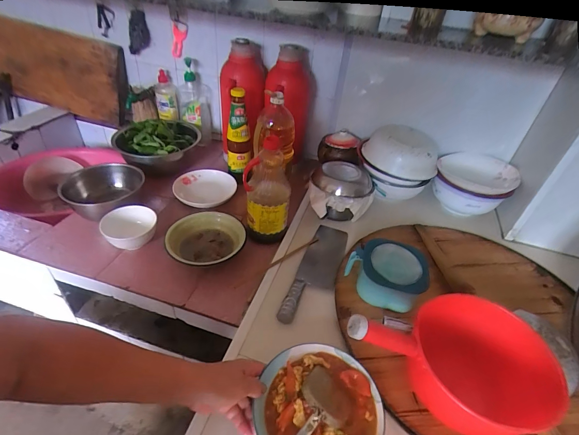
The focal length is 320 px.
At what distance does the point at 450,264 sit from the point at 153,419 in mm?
1117

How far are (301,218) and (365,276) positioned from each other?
0.27m

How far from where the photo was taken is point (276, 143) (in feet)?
2.27

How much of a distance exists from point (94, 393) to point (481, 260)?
2.553 feet

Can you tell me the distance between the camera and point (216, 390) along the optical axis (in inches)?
16.32

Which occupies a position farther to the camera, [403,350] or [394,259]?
[394,259]

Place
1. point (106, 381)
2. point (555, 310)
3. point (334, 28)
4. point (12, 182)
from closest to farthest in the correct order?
point (106, 381)
point (555, 310)
point (334, 28)
point (12, 182)

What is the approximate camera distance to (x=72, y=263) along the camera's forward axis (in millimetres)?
699

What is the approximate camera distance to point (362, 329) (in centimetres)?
42.5

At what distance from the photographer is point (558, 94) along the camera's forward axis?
78.7cm

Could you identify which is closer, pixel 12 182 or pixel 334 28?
pixel 334 28

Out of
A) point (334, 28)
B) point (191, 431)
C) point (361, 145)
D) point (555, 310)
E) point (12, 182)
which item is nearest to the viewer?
point (191, 431)

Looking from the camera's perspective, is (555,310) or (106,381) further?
(555,310)

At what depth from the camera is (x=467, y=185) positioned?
0.81 meters

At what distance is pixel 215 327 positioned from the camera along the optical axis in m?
0.64

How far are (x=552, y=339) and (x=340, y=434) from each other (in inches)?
15.38

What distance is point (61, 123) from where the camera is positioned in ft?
4.38

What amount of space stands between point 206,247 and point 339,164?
1.255 feet

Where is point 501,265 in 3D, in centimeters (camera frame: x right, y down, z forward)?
(49.3, 11.2, 74.9)

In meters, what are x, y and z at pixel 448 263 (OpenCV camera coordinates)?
(0.369, 0.106, 0.746)

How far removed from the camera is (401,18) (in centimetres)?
82.5

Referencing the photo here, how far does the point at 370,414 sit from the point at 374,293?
21.1 cm

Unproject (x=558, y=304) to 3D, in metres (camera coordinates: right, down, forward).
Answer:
(0.569, 0.185, 0.683)
